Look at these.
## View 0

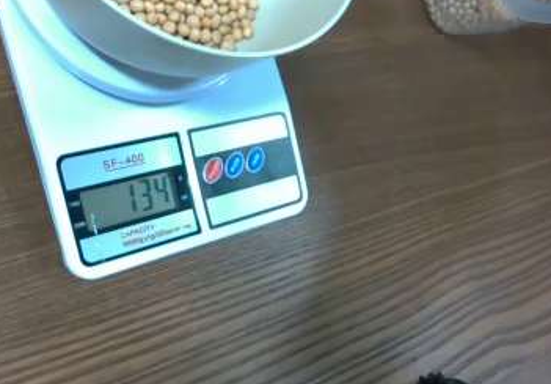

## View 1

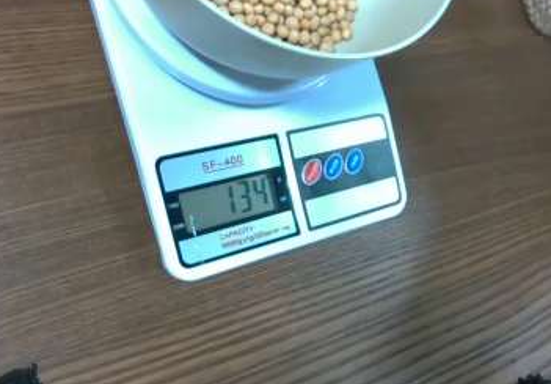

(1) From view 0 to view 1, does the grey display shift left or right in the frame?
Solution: right
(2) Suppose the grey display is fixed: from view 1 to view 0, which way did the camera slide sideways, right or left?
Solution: right
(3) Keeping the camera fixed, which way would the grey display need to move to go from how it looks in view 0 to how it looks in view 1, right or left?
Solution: right
